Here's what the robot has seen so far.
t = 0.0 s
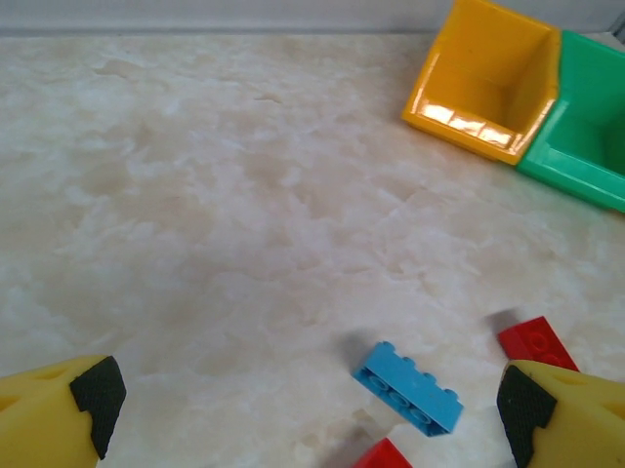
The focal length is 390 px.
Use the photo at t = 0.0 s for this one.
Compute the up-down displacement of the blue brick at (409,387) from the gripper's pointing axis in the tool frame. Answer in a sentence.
The TCP, moving up or down in the tool frame to center on the blue brick at (409,387), needs to go 11.3 centimeters down.
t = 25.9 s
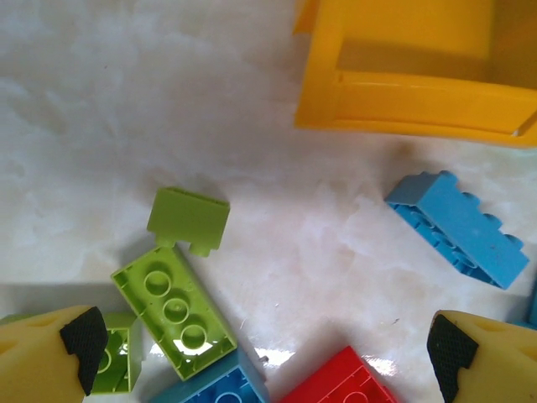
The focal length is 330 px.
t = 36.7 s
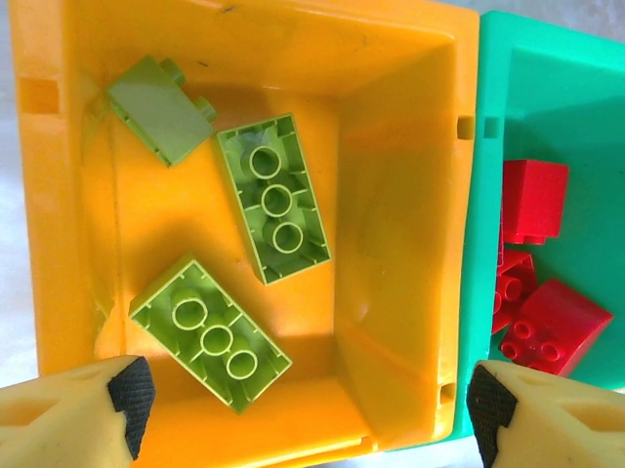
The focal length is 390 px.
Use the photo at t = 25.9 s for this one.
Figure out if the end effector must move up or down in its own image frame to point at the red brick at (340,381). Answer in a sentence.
For pointing at the red brick at (340,381), the required shift in the wrist image is down.
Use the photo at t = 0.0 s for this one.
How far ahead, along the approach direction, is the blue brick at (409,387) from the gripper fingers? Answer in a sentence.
In the gripper's forward direction, the gap from the tips to the blue brick at (409,387) measures 10.1 centimeters.
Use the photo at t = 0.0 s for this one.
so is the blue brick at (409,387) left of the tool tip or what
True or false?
False
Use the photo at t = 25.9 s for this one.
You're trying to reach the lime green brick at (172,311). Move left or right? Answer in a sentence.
To line up with the lime green brick at (172,311), the gripper must shift left.
